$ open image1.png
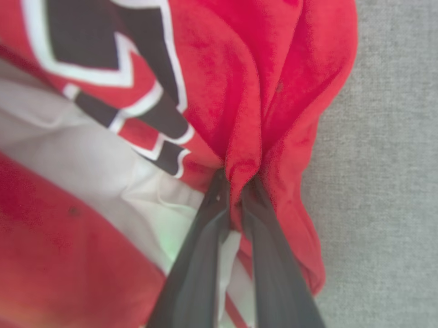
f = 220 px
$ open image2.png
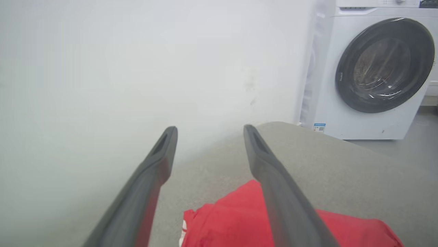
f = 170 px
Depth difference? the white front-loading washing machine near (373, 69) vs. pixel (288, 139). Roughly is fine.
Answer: approximately 0.40 m
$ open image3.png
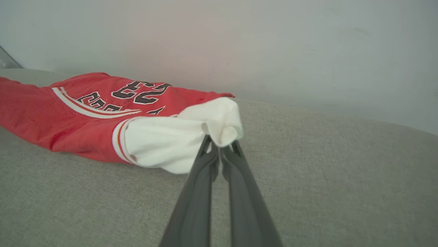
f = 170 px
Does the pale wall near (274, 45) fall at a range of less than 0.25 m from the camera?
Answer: no
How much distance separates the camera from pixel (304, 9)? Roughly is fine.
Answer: approximately 0.29 m
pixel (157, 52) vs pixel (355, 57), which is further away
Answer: pixel (157, 52)
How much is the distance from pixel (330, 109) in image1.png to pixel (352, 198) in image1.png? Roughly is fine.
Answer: approximately 0.04 m
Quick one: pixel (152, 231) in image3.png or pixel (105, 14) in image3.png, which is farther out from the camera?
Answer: pixel (105, 14) in image3.png
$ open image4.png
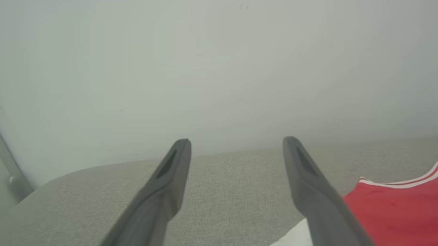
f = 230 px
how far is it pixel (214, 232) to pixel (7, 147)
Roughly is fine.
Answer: approximately 0.68 m
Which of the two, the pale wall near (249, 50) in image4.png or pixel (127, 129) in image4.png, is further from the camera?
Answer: pixel (127, 129) in image4.png
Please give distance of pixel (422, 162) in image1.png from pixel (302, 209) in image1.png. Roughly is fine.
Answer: approximately 0.05 m
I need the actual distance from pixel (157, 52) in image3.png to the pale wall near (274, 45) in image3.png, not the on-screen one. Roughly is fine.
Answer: approximately 0.29 m
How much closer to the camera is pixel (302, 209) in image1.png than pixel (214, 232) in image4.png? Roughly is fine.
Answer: 0.17 m
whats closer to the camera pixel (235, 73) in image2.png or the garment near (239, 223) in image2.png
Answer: the garment near (239, 223) in image2.png
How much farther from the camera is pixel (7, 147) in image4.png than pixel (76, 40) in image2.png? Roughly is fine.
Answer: 0.30 m
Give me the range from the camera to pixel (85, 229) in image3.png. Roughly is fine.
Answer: approximately 0.15 m
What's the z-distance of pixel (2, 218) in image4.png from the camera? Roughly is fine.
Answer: approximately 0.36 m
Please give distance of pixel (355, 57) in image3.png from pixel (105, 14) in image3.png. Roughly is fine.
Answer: approximately 0.57 m
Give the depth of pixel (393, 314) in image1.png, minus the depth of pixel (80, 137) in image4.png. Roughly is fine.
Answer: -0.55 m
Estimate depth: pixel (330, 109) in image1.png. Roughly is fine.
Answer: approximately 0.08 m
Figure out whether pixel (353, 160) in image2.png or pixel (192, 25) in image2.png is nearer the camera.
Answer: pixel (353, 160) in image2.png
